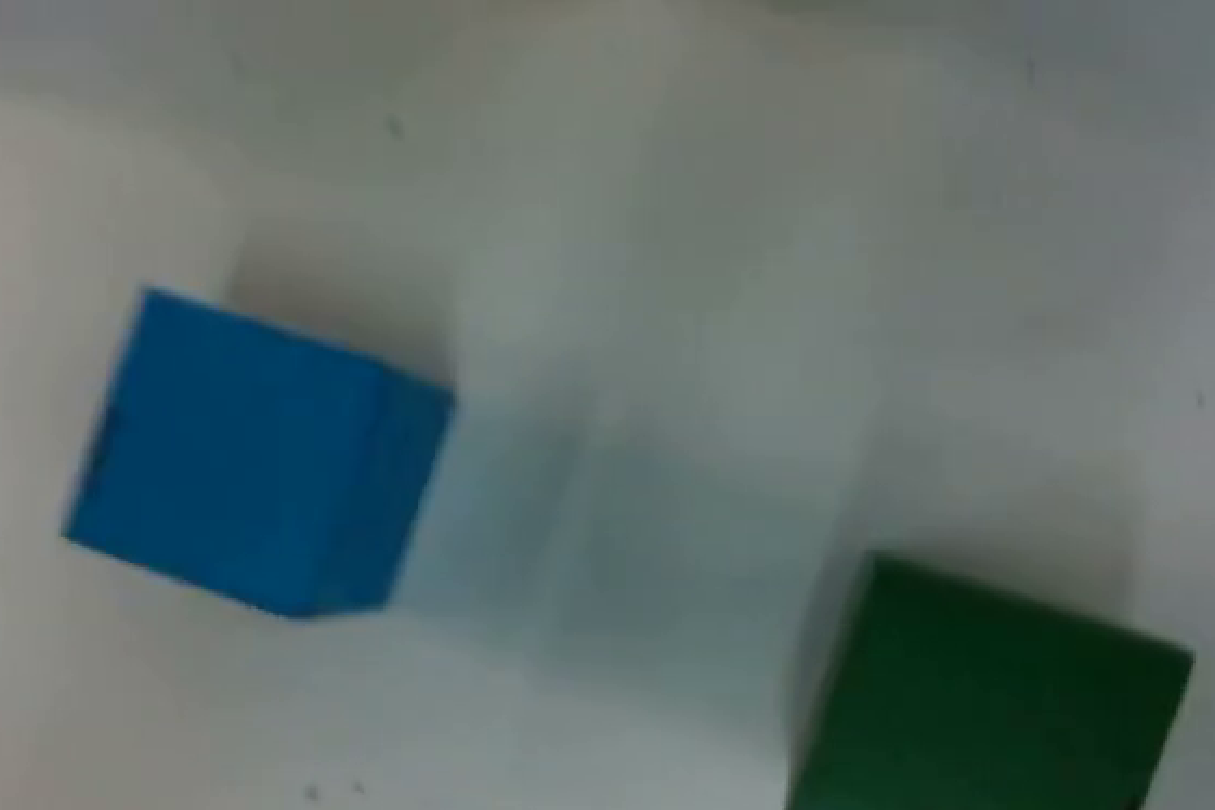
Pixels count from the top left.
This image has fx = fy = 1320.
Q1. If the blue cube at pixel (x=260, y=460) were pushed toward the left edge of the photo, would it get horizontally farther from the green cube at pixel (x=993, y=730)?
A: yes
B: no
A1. A

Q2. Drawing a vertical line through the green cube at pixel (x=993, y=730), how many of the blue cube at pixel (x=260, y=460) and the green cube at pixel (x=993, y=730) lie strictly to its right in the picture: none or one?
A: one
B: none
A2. B

